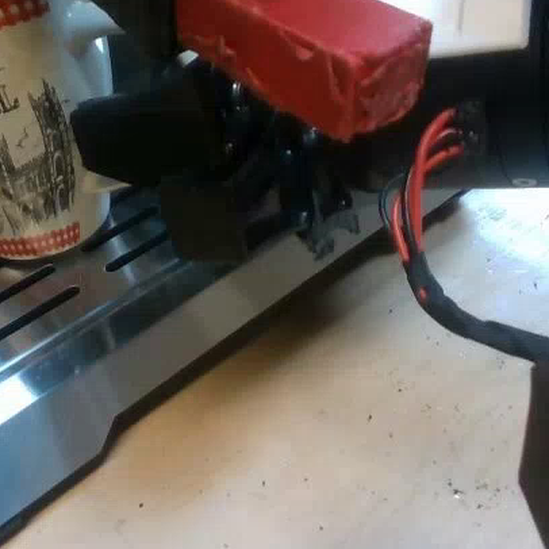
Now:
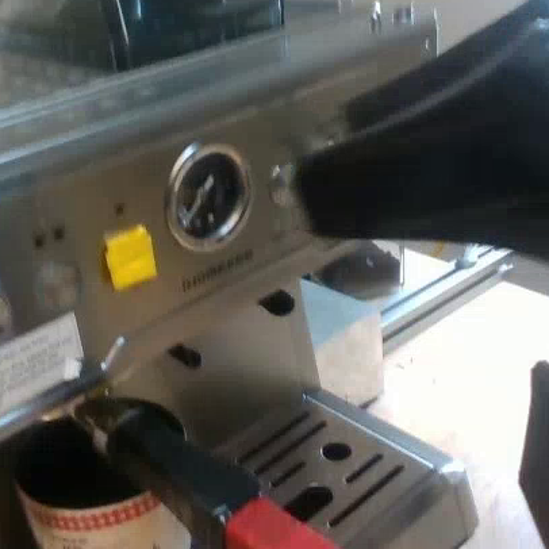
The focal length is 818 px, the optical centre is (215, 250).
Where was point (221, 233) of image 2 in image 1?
out of view
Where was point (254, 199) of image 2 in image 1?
out of view
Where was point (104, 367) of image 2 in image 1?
out of view
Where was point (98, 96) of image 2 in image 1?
out of view
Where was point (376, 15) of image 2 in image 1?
out of view
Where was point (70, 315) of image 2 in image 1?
out of view
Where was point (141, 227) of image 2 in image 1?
out of view
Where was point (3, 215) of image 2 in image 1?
out of view
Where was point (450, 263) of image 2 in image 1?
out of view
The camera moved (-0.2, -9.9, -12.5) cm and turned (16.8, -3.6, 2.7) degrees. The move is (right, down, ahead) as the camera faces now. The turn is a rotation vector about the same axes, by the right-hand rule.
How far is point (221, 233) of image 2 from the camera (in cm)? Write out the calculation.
Match in image 1: out of view, so can't triangulate
Depth: about 34.9 cm
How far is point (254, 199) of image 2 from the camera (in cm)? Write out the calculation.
Match in image 1: out of view, so can't triangulate
Depth: about 35.9 cm
